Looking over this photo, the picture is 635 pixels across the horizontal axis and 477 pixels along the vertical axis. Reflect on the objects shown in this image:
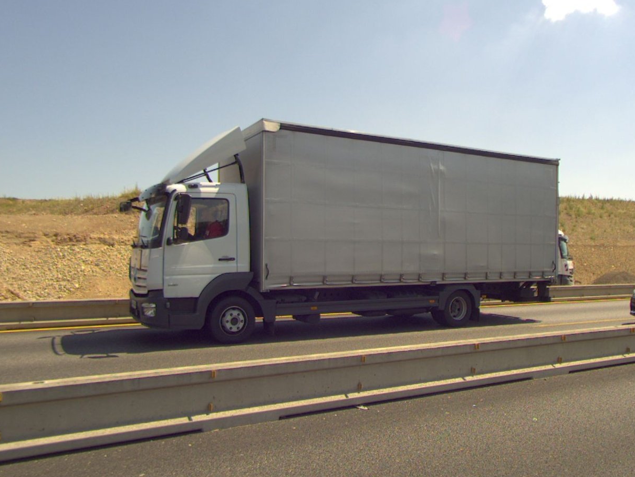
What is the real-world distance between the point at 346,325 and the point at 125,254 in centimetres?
2975

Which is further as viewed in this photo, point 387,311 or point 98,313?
point 387,311

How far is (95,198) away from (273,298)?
4574 cm

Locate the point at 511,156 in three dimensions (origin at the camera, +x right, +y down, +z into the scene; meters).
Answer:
(4.24, -1.71, 11.16)

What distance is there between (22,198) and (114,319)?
57.1 m

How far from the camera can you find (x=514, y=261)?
11236mm

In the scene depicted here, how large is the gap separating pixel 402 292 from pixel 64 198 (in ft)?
159

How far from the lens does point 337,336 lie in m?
8.91

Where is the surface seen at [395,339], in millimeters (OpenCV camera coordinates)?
(1340, 1652, 8740)

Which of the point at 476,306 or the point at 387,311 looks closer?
the point at 476,306

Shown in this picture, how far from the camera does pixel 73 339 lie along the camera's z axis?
27.4 ft

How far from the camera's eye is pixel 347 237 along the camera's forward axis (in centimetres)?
923

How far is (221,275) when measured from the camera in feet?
27.4

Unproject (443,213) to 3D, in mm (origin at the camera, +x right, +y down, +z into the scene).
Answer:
(2509, -485, 10224)

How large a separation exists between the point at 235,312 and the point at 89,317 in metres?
3.77

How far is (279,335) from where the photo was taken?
28.6 feet

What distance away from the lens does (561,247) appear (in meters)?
12.0

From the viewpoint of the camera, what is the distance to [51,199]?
2009 inches

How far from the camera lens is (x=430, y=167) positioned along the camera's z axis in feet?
33.2

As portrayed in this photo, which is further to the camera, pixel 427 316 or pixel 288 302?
pixel 427 316

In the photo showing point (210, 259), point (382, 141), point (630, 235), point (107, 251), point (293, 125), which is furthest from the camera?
point (630, 235)

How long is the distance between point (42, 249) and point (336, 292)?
102ft

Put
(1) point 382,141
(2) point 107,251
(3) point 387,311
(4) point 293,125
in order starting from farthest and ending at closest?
(2) point 107,251
(3) point 387,311
(1) point 382,141
(4) point 293,125
